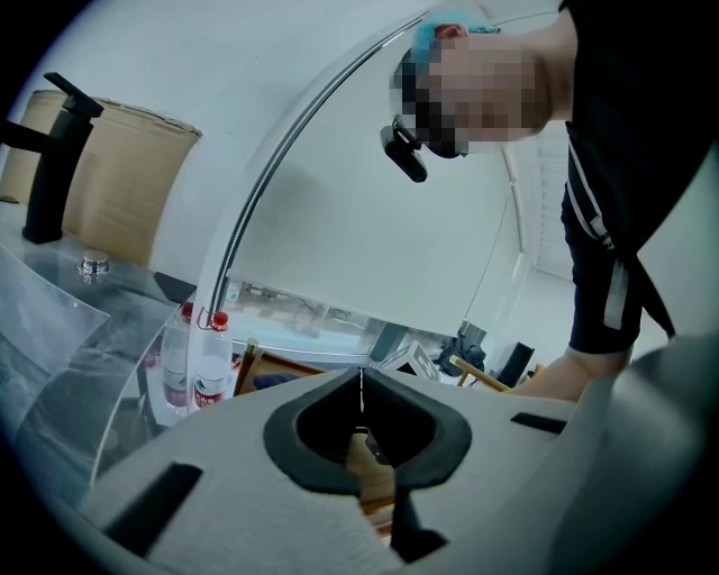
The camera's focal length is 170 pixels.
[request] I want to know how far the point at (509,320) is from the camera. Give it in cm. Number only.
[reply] 255.3
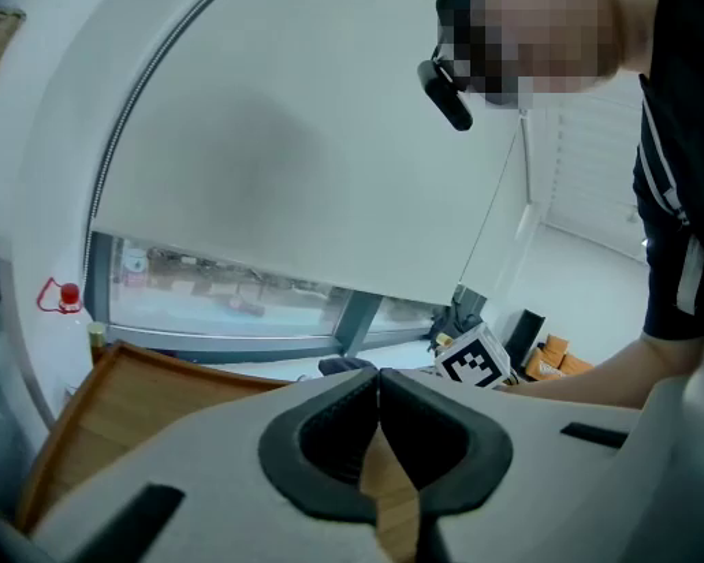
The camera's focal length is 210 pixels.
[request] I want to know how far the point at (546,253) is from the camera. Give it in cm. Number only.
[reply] 267.6
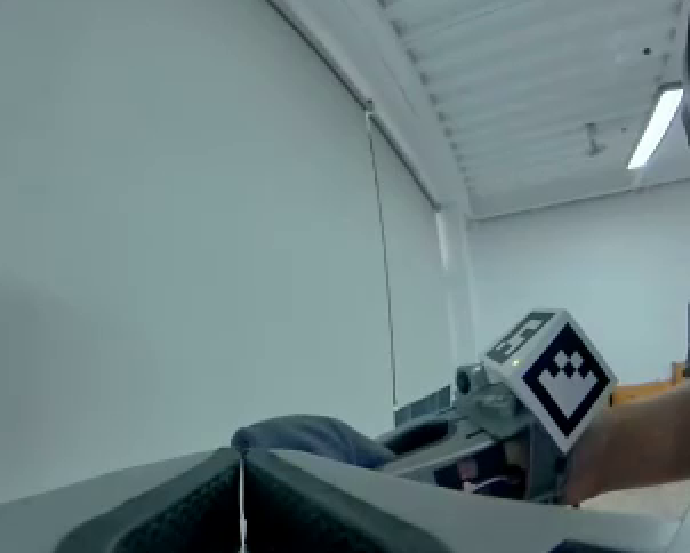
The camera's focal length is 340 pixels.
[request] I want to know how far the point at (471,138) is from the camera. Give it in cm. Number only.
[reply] 307.7
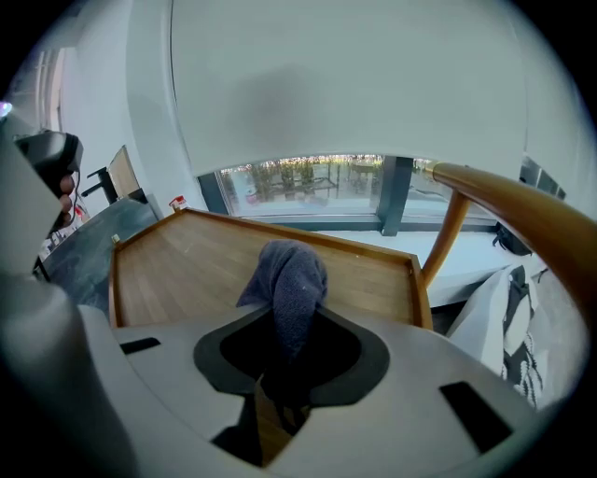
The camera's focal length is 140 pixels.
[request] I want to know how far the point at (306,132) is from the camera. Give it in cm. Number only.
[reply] 40.4
